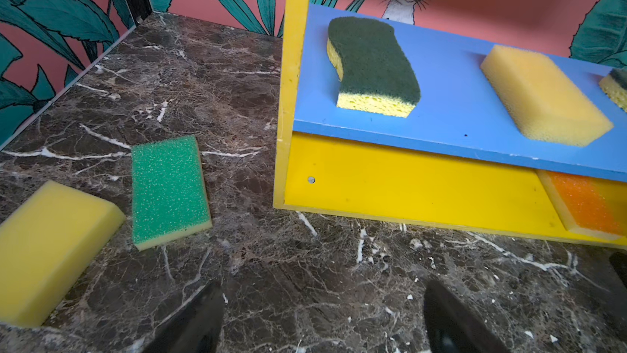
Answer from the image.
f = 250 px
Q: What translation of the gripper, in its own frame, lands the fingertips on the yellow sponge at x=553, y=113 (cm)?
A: right by 20.1 / up by 1.8 / forward by 14.0
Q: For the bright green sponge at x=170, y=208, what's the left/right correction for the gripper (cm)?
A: left by 15.5
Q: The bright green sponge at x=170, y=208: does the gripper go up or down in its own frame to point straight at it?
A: down
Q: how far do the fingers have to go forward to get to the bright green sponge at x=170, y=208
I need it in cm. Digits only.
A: 15.0
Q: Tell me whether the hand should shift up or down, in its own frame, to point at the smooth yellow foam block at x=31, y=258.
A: down
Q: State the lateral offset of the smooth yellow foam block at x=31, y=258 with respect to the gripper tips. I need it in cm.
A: left by 23.8
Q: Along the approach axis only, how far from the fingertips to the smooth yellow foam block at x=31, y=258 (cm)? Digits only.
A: 9.0
